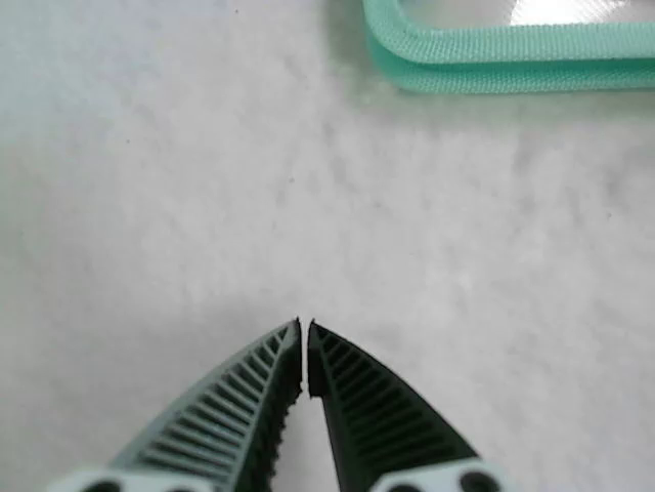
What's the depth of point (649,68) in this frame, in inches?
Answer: Approximately 8 inches.
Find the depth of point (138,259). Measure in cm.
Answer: Approximately 22 centimetres.
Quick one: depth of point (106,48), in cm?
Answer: Approximately 23 centimetres.
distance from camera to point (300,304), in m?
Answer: Approximately 0.21 metres.
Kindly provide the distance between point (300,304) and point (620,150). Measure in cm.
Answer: Approximately 16 centimetres.
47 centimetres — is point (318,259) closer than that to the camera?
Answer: Yes.
